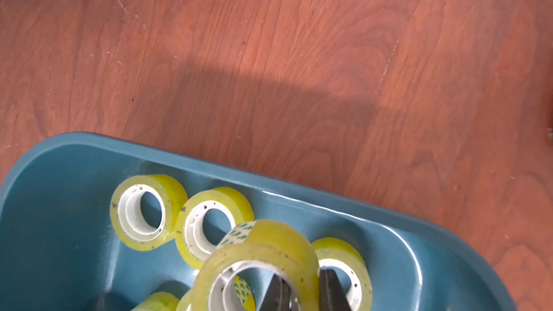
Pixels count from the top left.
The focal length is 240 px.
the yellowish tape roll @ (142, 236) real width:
4.8cm
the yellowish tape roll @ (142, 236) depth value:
16.4cm
